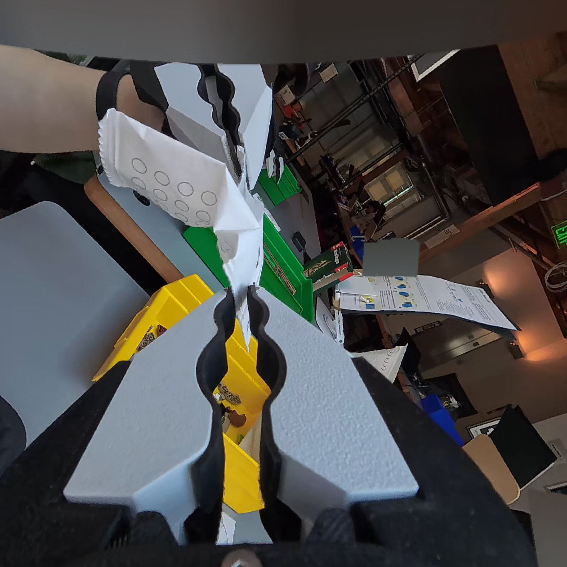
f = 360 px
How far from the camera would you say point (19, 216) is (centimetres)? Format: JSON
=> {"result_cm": 43.7}
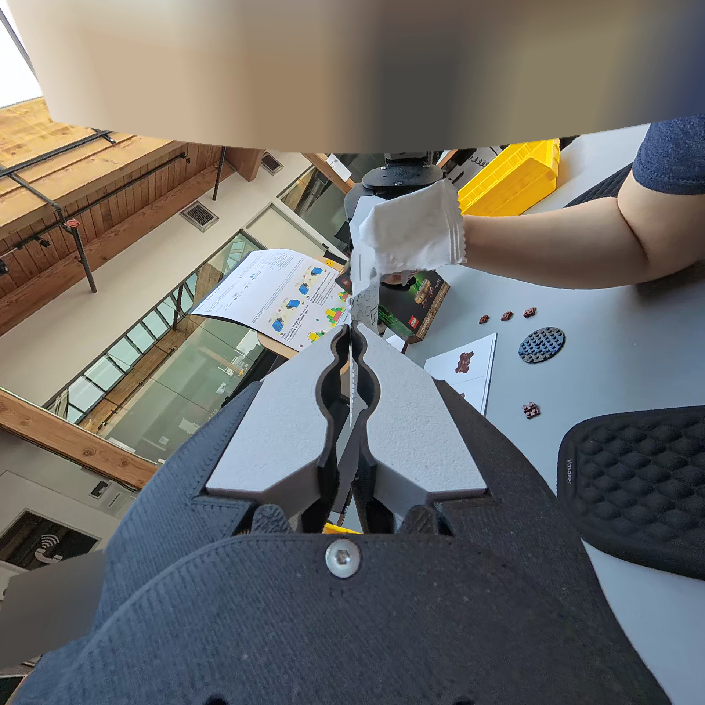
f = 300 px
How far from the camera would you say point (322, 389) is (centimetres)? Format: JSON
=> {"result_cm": 9.4}
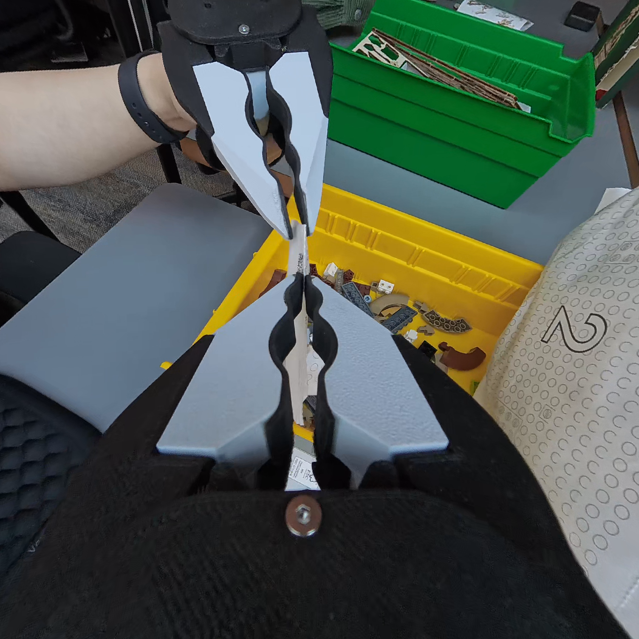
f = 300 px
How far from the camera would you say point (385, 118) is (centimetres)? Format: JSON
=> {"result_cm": 33.2}
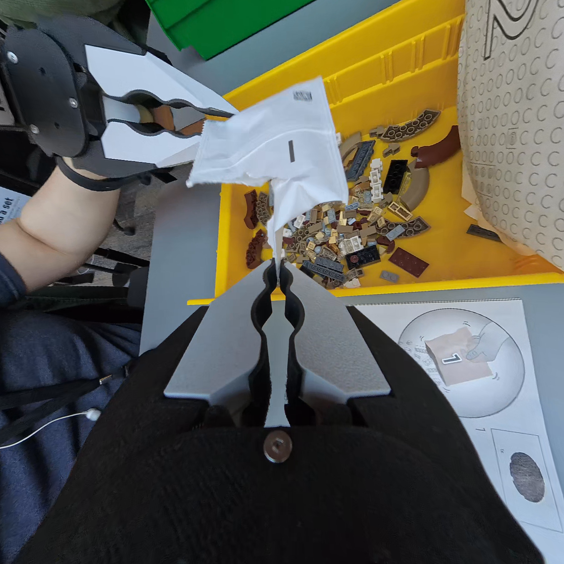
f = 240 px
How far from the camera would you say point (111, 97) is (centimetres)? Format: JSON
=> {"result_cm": 16.2}
